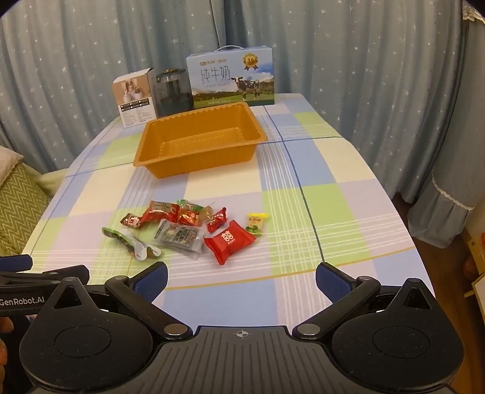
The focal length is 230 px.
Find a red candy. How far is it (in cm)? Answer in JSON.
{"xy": [235, 238], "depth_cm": 31.2}
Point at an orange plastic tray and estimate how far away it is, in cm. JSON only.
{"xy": [209, 137], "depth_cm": 56.3}
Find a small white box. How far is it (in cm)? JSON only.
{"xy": [133, 91], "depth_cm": 62.5}
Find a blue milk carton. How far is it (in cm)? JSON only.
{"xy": [223, 77], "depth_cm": 63.7}
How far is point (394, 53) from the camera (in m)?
0.694
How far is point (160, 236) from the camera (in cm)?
32.9
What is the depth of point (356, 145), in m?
1.150
